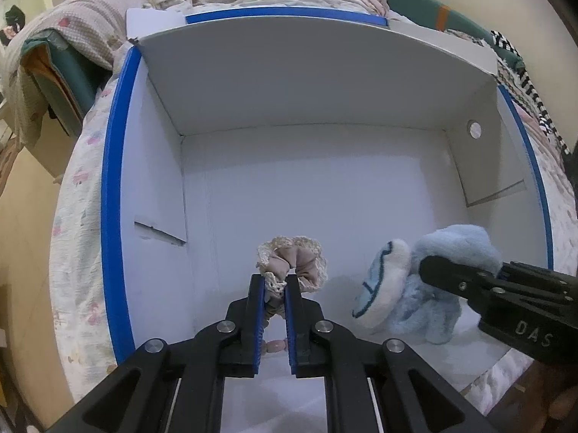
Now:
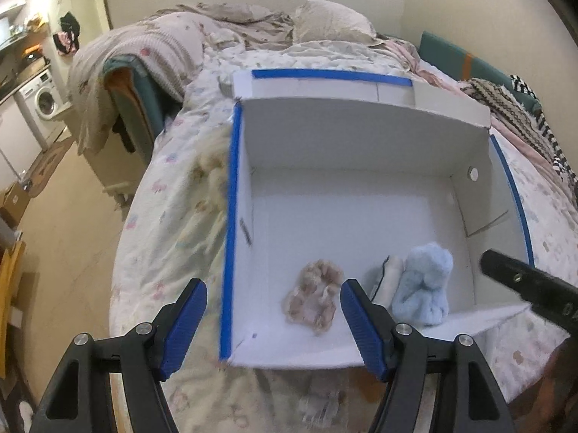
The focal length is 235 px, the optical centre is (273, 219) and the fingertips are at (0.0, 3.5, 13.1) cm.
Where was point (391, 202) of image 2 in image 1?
[375, 164]
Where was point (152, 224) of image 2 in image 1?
[76, 226]
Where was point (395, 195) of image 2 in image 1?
[379, 154]
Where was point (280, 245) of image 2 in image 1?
[227, 239]
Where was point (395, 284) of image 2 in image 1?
[398, 294]
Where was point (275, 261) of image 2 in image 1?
[221, 263]
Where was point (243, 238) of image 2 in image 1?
[155, 240]
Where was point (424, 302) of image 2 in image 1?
[432, 318]
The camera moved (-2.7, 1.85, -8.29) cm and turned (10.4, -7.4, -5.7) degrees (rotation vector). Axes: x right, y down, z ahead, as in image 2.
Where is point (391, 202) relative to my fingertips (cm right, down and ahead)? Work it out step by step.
Match in image 1: (375, 164)
Lens distortion: too large to triangulate
Estimated depth ≈ 29.4 cm
Right of the camera ≈ 16.3 cm
Down from the camera ≈ -2.4 cm
From the fingertips = (right, down, depth) - fingertips = (16.3, -2.4, 29.4) - (0.0, 3.5, 13.1) = (16.3, -5.9, 16.3) cm
Between the fingers? no
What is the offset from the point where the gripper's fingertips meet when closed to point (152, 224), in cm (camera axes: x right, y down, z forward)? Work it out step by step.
Match in image 1: (76, 226)
Lens distortion: too large to triangulate
Estimated depth ≈ 30.3 cm
Right of the camera ≈ -17.2 cm
Down from the camera ≈ 0.7 cm
From the fingertips = (right, down, depth) - fingertips = (-17.2, 0.7, 30.3) - (0.0, 3.5, 13.1) = (-17.2, -2.8, 17.2) cm
Between the fingers? no
